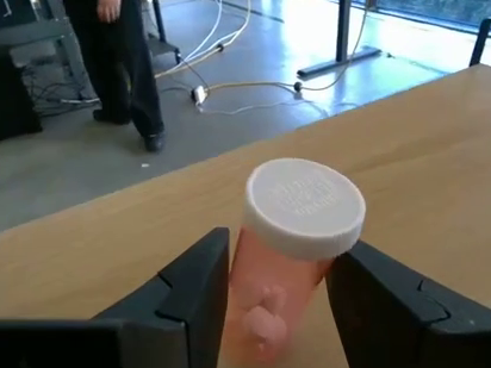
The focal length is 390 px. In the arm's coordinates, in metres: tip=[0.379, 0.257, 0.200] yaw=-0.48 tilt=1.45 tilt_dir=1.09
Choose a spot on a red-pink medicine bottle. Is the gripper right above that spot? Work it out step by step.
Red-pink medicine bottle: at (287, 247)
Going straight down, the gripper lands at: (275, 251)
Gap right in the image ≈ 0.002 m
Gap up in the image ≈ -0.018 m
Image right, in the arm's axes = (cos(yaw), sin(yaw)) = (cos(-0.48), sin(-0.48)) = (0.887, -0.462)
Image up, in the arm's axes = (-sin(yaw), cos(yaw)) = (0.462, 0.887)
Move = gap right * image right + gap up * image up = 0.002 * (0.887, -0.462) + (-0.018) * (0.462, 0.887) = (-0.007, -0.017) m
Goal = tip + move = (0.379, 0.257) + (-0.007, -0.017) = (0.372, 0.240) m
Distance to move = sqrt((-0.007)^2 + (-0.017)^2) = 0.018 m
Lined up (within 0.02 m)? 0.018 < 0.02, so yes
